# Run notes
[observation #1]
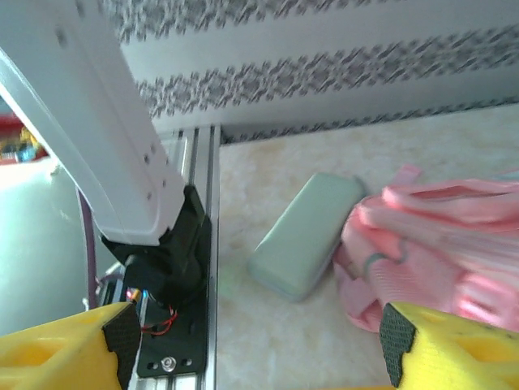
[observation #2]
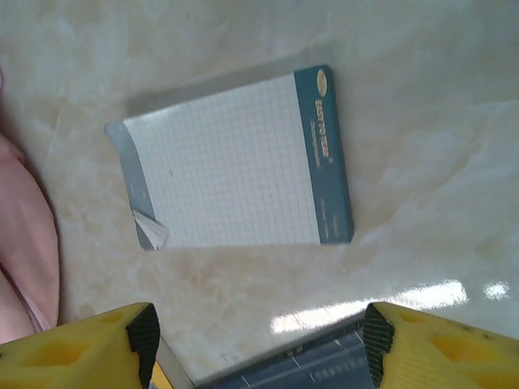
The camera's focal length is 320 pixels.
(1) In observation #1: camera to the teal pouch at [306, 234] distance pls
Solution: I'd say 359mm.
